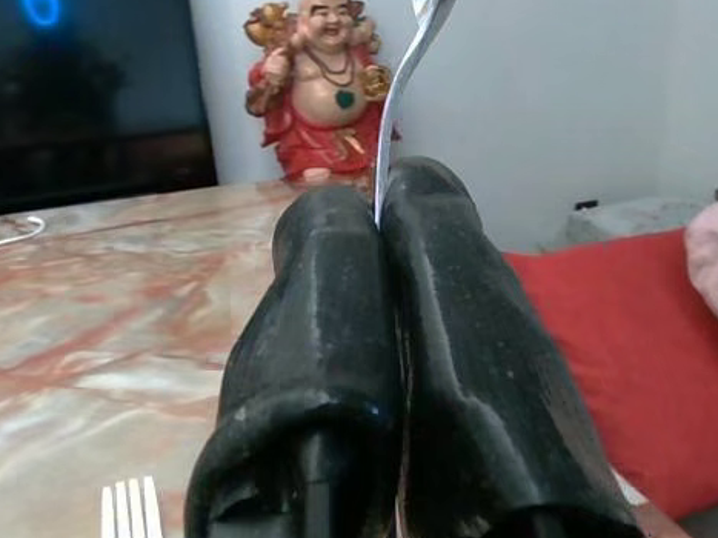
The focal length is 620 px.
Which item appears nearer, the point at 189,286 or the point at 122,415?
the point at 122,415

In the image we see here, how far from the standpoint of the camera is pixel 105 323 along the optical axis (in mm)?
479

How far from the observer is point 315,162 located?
128.7cm

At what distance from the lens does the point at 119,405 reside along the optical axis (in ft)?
1.219

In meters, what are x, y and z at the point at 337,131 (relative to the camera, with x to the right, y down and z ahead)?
(-0.047, -0.287, 1.290)

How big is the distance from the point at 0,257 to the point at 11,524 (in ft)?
1.521

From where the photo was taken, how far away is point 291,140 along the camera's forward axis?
1.284 metres

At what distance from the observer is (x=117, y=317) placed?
49.0 cm

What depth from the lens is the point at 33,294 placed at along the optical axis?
548mm

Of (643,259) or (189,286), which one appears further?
(643,259)

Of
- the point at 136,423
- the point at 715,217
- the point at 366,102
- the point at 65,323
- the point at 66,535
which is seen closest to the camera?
the point at 66,535

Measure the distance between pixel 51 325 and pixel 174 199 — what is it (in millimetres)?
415

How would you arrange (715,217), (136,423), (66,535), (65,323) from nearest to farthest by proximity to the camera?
(66,535) → (136,423) → (65,323) → (715,217)

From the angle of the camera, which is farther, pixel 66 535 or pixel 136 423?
pixel 136 423

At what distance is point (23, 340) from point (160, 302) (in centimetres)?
10.5

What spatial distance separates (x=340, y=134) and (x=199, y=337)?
90.9cm

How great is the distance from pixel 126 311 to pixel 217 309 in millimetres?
76

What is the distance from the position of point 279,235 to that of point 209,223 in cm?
68.6

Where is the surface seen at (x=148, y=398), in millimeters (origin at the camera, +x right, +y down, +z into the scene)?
(-129, 79, 375)

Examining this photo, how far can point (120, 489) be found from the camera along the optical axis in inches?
11.73

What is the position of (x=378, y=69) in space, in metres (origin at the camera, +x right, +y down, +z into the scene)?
(0.040, -0.410, 1.268)

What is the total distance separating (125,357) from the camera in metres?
0.426

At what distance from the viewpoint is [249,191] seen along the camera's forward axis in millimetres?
882
